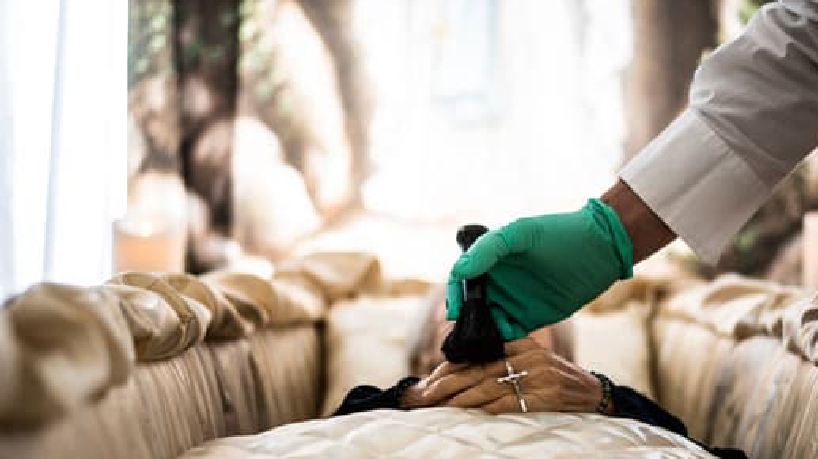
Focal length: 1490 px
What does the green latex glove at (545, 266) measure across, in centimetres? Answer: 9.0 centimetres.
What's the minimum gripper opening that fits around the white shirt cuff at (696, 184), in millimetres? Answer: 103 millimetres.
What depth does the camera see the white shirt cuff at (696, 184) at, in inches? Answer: 48.7 inches.
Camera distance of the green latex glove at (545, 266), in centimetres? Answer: 123.7 centimetres.
